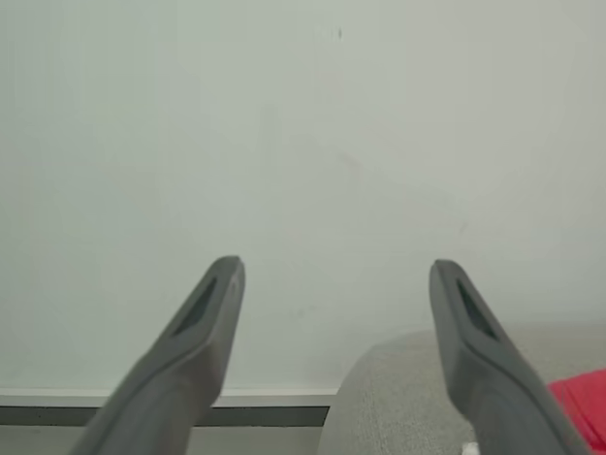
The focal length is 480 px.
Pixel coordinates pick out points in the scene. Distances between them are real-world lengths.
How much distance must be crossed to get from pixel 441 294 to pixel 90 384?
2.469 ft

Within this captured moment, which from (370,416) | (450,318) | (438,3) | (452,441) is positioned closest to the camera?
(450,318)

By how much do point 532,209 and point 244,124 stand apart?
1.284ft

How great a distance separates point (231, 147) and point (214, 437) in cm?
44.6

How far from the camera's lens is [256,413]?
739 mm

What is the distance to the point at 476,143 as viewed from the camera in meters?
0.58

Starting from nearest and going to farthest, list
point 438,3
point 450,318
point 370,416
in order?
point 450,318
point 370,416
point 438,3

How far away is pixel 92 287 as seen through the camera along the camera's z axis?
666 millimetres

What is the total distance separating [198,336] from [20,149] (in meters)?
0.62

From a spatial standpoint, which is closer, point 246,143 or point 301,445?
point 246,143

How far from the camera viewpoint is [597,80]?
21.61 inches

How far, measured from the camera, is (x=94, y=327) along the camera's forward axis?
688 millimetres

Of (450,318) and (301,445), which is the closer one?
(450,318)

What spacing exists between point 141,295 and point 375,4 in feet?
1.57

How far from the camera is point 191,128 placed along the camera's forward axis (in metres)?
0.59

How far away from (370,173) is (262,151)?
0.455 ft

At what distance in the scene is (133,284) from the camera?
664 mm

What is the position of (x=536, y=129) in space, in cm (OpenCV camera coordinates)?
(29.2, -12.3, 57.4)

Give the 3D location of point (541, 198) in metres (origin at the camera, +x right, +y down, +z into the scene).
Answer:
(0.317, -0.039, 0.606)

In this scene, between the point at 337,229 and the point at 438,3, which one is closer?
the point at 438,3

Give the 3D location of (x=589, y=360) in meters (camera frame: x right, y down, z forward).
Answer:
(0.228, 0.106, 0.354)

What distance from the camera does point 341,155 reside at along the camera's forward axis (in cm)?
59.5

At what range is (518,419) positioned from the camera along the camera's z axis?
6.7 centimetres
